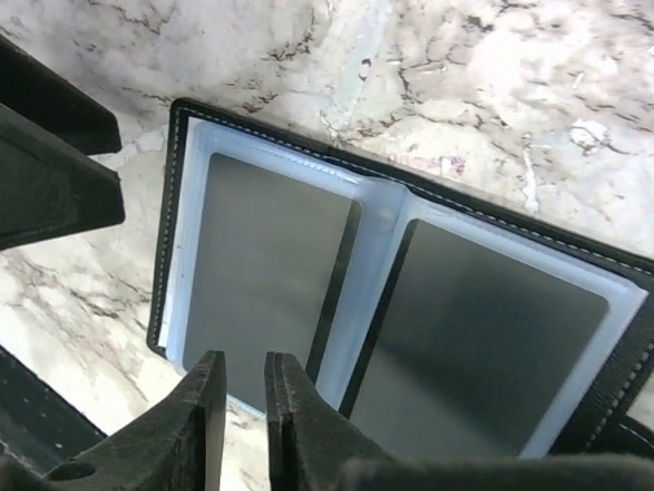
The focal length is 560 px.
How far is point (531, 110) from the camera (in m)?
0.140
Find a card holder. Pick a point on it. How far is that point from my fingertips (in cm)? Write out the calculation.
Where the fingertips would meet: pixel (247, 363), depth ≈ 14.9 cm
Card holder: pixel (481, 328), depth ≈ 15.4 cm
Forward = object depth - fingertip depth = 15.4 - 14.9 = 0.5 cm
Right of the fingertips ≈ 6.4 cm
Down from the fingertips ≈ -0.9 cm
Total distance = √(forward² + right² + down²) = √(0.5² + 6.4² + (-0.9)²) = 6.5 cm
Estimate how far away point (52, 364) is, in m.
0.290
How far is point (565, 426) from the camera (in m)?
0.151
